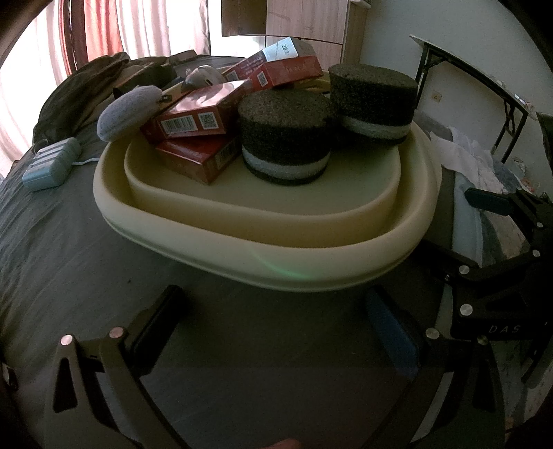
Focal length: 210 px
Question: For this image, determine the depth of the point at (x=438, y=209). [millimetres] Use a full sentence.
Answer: The estimated depth of the point at (x=438, y=209) from the camera is 146mm.

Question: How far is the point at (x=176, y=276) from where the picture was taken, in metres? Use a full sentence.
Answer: The depth of the point at (x=176, y=276) is 0.119m.

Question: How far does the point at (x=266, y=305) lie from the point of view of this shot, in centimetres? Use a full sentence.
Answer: The z-distance from the camera to the point at (x=266, y=305) is 11.1cm.

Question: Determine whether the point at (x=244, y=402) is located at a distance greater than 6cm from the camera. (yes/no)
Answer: yes

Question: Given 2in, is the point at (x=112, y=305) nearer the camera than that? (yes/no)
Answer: no

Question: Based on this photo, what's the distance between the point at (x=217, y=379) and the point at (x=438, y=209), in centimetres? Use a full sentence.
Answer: The vector from the point at (x=217, y=379) to the point at (x=438, y=209) has a length of 21.1cm.

